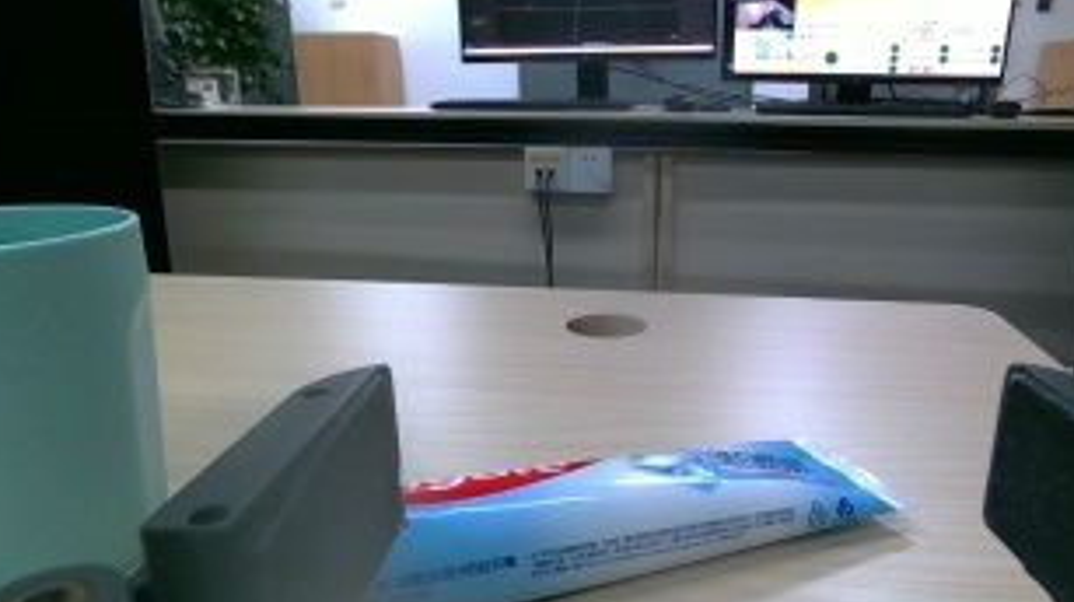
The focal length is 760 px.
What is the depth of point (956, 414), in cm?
33.9
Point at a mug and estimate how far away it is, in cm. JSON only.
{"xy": [22, 393], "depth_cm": 18.6}
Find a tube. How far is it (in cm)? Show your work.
Pixel: (624, 516)
Edges: (614, 457), (632, 575)
Size in the image = √((632 − 614)² + (575 − 457)²) = 119 px
True size ≈ 3.6 cm
Distance from the camera = focal length × true size ÷ size in the image = 760 × 3.6 ÷ 119 = 23.0 cm
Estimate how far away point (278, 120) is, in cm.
117.5
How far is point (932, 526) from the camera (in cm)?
25.2
